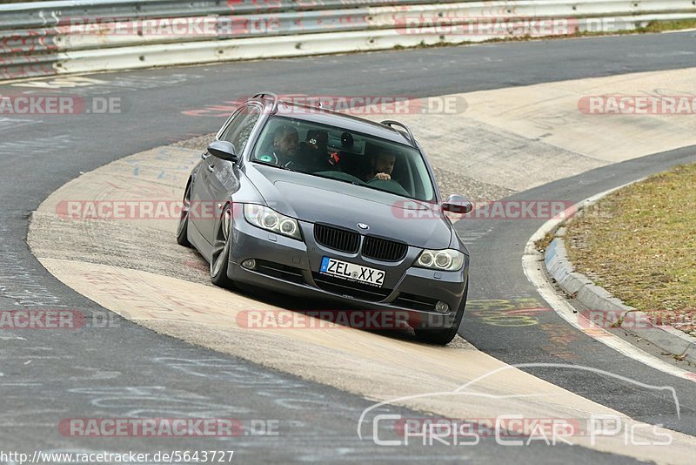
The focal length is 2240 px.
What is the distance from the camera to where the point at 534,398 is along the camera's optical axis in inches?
583

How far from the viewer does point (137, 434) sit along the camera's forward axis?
1060 centimetres

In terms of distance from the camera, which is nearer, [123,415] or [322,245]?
[123,415]

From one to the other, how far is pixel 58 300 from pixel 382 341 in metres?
2.66

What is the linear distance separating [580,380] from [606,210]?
14502 millimetres

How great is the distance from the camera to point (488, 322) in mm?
20984

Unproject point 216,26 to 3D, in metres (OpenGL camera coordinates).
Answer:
(-2.90, 4.52, -49.31)

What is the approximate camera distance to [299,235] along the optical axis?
17.3 meters

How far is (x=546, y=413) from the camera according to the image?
1365 centimetres

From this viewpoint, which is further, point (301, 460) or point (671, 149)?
point (671, 149)

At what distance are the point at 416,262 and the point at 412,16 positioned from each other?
3894 centimetres

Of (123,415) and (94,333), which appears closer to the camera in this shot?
(123,415)

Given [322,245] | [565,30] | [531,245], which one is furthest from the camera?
[565,30]

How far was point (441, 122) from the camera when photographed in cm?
4069

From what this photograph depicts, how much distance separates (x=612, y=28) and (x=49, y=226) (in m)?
43.1

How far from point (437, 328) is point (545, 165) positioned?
2042 centimetres

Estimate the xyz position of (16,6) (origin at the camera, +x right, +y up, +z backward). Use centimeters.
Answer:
(-622, 424, -4212)

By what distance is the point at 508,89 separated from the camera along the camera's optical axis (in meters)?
46.3

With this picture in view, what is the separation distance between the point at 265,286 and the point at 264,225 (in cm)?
48

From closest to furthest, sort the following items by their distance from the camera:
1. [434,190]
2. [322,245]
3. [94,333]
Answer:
1. [94,333]
2. [322,245]
3. [434,190]

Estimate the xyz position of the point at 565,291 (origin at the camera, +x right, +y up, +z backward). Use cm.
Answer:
(235, -63, -2423)

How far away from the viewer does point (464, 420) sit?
12203mm

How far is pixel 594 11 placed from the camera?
62187 mm
